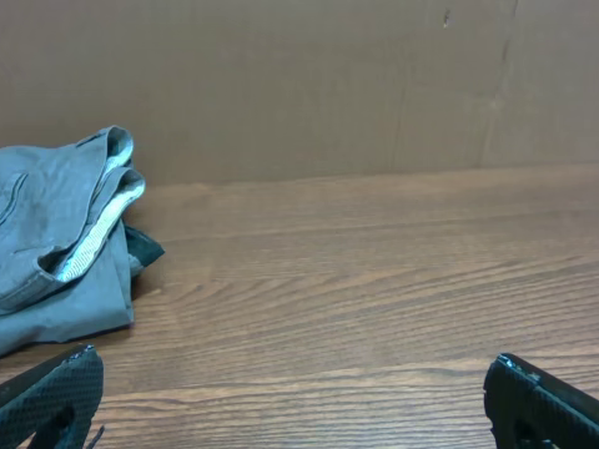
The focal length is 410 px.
Q1. Depth reading at the plain brown wall at pixel (x=332, y=86)?
A1. 560 millimetres

Q2. I want to know how far pixel (x=476, y=374) is from pixel (x=54, y=317).
A2. 319 millimetres

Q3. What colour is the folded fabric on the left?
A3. The folded fabric is greyish blue.

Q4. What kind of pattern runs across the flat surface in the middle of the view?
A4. Wavy wood grain

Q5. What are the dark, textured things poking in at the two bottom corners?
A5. The gripper's fingers

